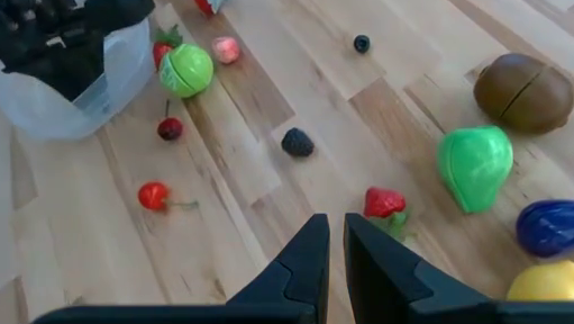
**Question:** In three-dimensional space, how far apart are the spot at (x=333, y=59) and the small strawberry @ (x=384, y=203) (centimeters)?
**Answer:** 15.7 centimeters

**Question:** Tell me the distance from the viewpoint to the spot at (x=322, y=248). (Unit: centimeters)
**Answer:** 8.0 centimeters

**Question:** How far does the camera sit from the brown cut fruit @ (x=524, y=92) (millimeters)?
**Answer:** 242 millimeters

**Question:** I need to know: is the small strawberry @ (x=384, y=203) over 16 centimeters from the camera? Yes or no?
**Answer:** yes

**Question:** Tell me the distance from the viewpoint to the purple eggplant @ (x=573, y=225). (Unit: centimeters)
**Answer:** 22.0 centimeters

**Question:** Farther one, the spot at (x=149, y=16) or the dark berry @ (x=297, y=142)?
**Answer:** the spot at (x=149, y=16)

